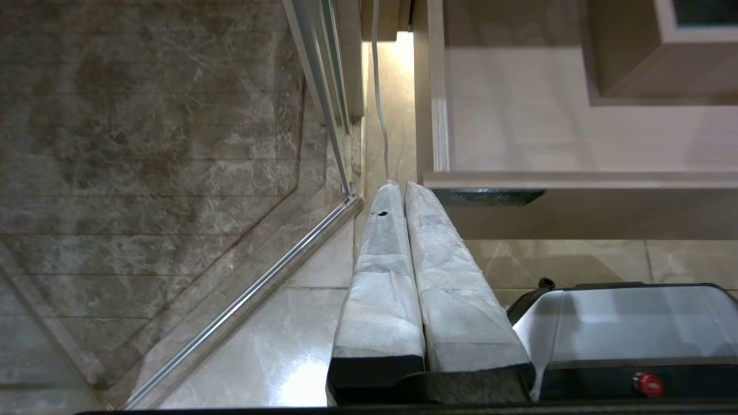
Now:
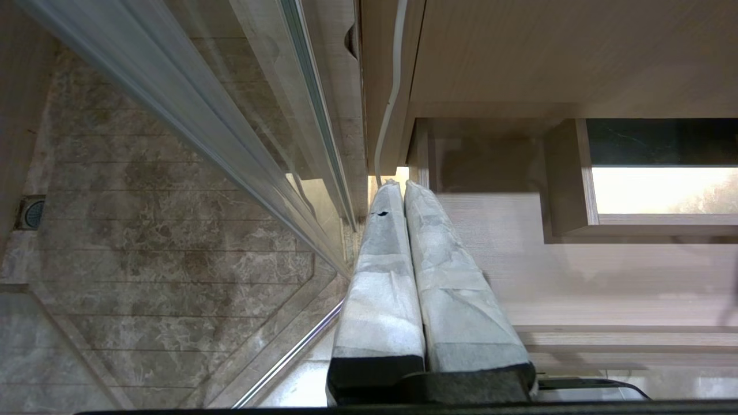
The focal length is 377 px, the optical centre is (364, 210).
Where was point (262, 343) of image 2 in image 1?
[233, 267]
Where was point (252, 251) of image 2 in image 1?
[224, 159]
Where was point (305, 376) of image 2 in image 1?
[286, 308]
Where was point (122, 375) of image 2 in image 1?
[61, 304]
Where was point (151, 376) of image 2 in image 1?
[97, 304]
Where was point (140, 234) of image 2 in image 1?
[91, 142]
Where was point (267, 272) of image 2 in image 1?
[242, 183]
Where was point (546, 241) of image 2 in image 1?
[592, 102]
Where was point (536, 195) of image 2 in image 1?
[575, 45]
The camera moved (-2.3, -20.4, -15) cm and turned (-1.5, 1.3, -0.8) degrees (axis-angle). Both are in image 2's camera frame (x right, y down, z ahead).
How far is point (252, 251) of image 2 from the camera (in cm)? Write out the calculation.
Match in image 1: (224, 159)
Lens distortion: small
Corrected for the turn = (224, 159) rotated by (1.5, -1.3, 0.8) degrees = (214, 146)
Parallax in y = 146 - 251 = -105 px
Pixels from centre = 146 - 210 = -64 px
Depth = (focal length · move down - pixels from centre · move ahead) / parallax = (377 · (-20.4) - (-64) · (-15)) / (-105) = (-7690.8 - 960) / (-105) = -8650.8 / (-105) = 82.4 cm
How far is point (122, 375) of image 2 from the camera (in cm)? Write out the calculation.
Match in image 1: (61, 304)
Lens distortion: small
Corrected for the turn = (61, 304) rotated by (1.5, -1.3, 0.8) degrees = (47, 291)
Parallax in y = 291 - 375 = -84 px
Pixels from centre = 291 - 210 = 81 px
Depth = (focal length · move down - pixels from centre · move ahead) / parallax = (377 · (-20.4) - 81 · (-15)) / (-84) = (-7690.8 - (-1215)) / (-84) = -6475.8 / (-84) = 77.1 cm
